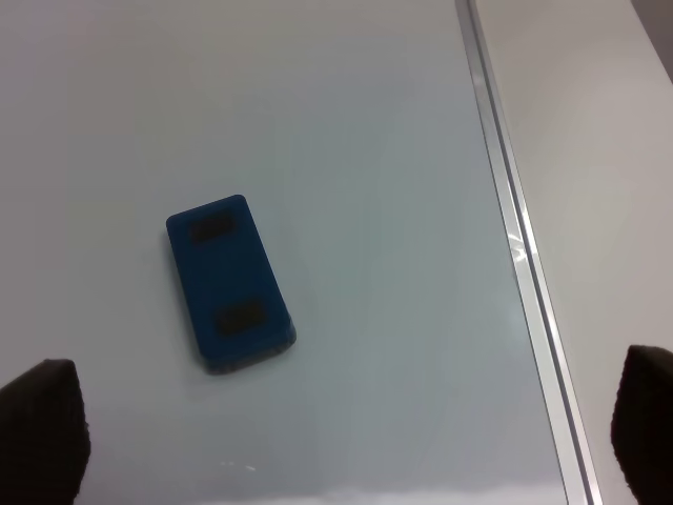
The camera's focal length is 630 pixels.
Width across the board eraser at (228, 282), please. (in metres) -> Looks like 0.055 m.
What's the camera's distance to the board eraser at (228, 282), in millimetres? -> Looks like 391 mm.
